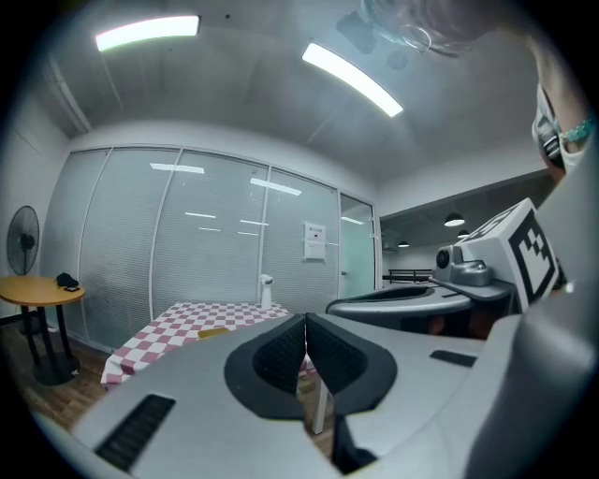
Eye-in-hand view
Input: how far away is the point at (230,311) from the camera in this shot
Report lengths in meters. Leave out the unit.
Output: 1.035
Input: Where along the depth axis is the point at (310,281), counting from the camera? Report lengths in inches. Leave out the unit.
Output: 66.2
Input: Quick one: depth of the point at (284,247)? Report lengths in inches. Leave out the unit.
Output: 62.8
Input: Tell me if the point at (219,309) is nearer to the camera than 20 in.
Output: No.
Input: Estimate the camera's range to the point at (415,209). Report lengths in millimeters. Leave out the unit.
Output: 1960
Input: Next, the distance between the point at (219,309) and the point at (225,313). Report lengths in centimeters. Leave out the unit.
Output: 13.3
